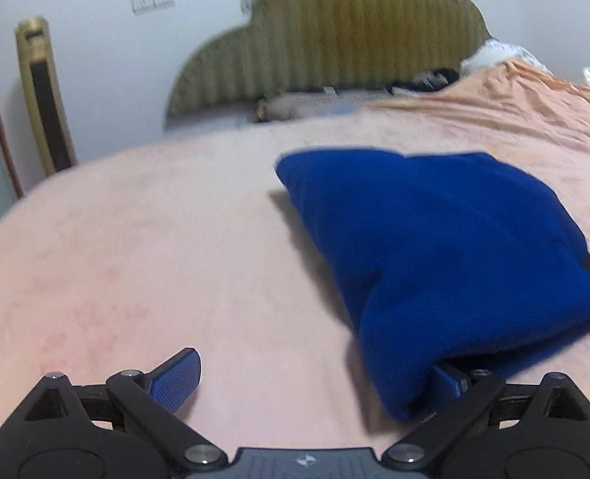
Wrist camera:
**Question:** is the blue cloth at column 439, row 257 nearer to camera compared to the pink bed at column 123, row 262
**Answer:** yes

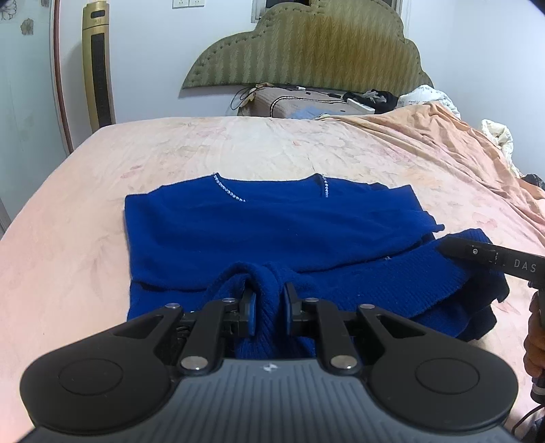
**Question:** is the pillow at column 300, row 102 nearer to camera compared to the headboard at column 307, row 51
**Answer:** yes

